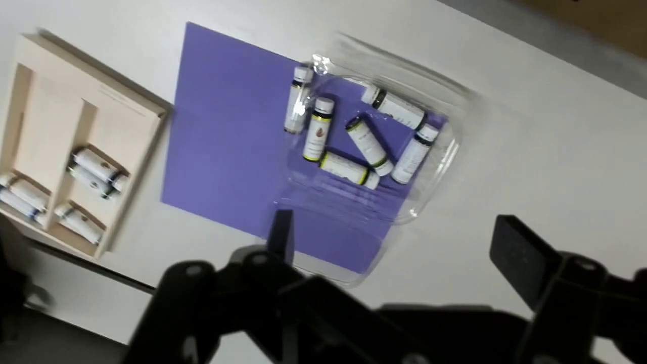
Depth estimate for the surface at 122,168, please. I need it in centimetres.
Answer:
Looks like 52.8 cm.
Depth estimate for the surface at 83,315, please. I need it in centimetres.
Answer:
Looks like 68.1 cm.
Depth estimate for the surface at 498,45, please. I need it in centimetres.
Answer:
Looks like 40.8 cm.
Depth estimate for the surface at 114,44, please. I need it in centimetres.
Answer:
Looks like 45.4 cm.
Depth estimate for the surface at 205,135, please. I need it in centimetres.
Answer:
Looks like 49.4 cm.
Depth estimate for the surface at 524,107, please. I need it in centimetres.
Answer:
Looks like 43.4 cm.
